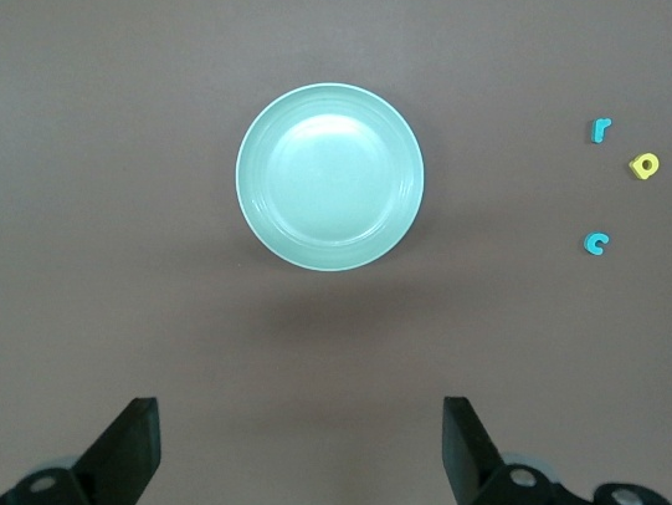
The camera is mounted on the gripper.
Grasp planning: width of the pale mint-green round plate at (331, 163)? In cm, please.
19.6 centimetres.

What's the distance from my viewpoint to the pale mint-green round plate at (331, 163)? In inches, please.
20.5 inches.

